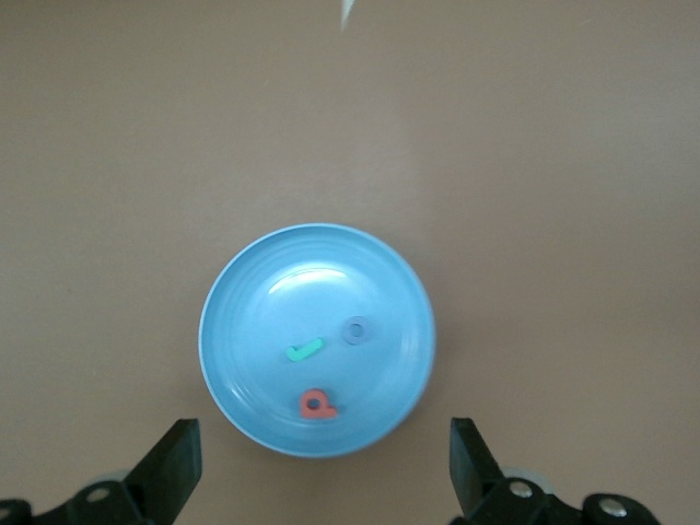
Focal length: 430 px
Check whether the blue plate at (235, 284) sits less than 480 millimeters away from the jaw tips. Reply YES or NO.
YES
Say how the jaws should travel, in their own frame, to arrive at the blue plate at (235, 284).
left by 91 millimeters, up by 29 millimeters, forward by 202 millimeters
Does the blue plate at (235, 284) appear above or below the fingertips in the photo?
above
